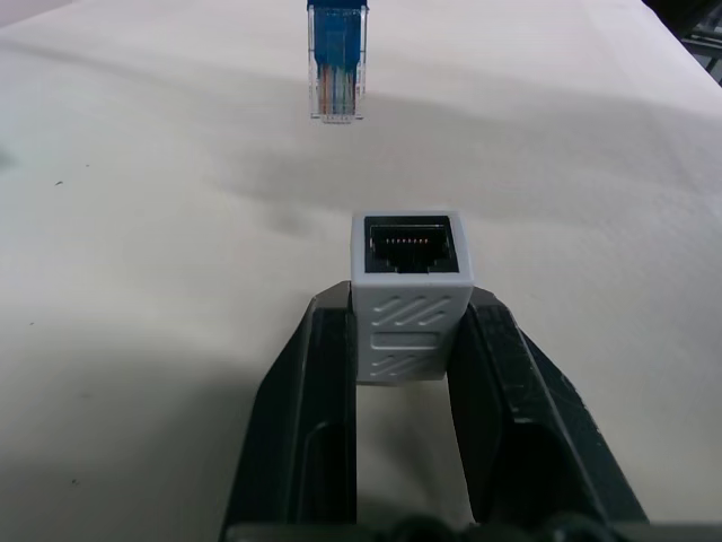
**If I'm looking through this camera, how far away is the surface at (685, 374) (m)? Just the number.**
0.11

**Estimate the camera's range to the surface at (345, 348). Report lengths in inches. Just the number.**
3

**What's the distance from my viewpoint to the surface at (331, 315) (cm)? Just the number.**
8

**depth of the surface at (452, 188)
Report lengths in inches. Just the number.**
6

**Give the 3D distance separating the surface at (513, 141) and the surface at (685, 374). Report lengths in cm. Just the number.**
12

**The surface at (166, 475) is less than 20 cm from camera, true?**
Yes

